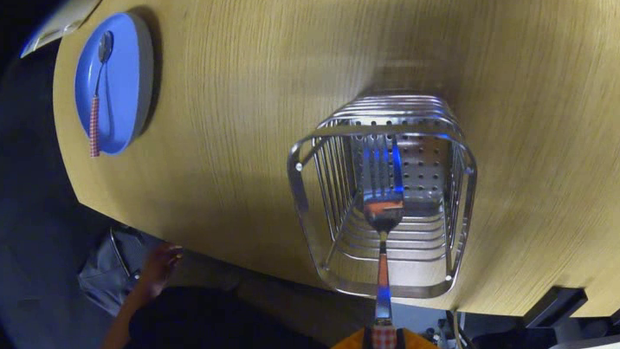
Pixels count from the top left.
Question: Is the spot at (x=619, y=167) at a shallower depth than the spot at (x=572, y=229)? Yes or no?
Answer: Yes.

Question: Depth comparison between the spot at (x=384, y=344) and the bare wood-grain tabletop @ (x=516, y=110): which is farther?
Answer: bare wood-grain tabletop @ (x=516, y=110)

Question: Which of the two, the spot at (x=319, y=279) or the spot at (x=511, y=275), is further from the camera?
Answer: spot at (x=319, y=279)

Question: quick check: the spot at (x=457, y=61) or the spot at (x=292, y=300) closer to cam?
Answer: spot at (x=457, y=61)

